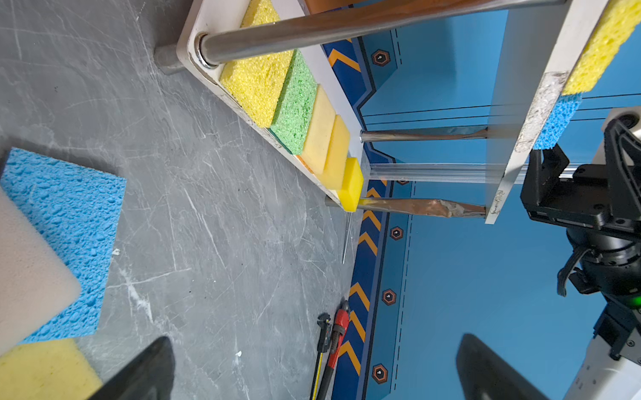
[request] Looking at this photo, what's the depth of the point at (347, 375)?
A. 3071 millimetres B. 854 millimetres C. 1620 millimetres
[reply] B
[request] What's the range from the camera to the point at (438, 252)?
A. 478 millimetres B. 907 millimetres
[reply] B
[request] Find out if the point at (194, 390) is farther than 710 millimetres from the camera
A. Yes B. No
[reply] B
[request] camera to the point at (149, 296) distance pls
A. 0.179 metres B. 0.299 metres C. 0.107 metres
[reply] B
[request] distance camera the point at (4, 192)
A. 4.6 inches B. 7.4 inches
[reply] B
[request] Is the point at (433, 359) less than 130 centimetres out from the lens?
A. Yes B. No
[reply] A
